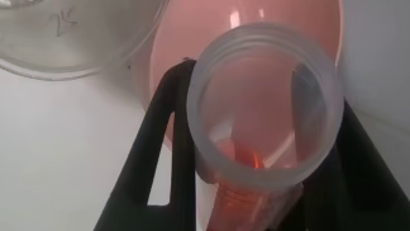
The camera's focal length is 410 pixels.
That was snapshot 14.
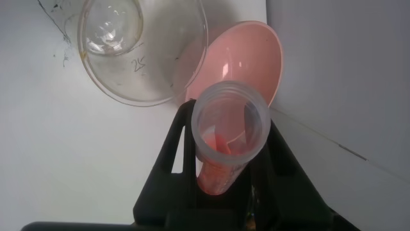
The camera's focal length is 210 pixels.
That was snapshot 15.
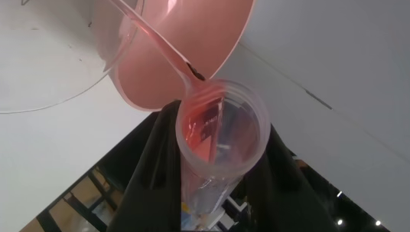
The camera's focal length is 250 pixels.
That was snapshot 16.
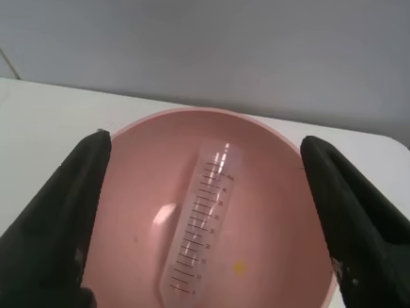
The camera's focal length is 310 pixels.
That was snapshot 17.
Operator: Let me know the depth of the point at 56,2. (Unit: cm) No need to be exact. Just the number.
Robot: 21
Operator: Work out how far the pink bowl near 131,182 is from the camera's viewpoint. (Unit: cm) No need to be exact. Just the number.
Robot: 21
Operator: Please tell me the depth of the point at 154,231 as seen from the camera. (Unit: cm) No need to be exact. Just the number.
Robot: 22
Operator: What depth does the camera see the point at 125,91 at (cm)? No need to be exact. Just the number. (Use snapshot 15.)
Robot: 24
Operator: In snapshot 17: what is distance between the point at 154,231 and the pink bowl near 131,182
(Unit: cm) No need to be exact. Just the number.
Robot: 4
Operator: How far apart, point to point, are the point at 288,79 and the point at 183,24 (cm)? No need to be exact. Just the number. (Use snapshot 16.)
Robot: 21
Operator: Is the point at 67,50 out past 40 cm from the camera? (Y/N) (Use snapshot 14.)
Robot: N
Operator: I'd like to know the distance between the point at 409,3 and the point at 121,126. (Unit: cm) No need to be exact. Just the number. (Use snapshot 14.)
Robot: 23
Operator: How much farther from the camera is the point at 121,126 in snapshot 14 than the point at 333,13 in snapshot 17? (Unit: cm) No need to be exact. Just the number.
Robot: 9
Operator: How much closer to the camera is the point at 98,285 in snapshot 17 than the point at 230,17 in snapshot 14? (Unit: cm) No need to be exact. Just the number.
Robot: 11
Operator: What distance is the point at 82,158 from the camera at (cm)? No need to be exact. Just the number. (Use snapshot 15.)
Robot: 24
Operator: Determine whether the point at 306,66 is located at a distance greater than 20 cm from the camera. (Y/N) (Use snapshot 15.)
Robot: Y
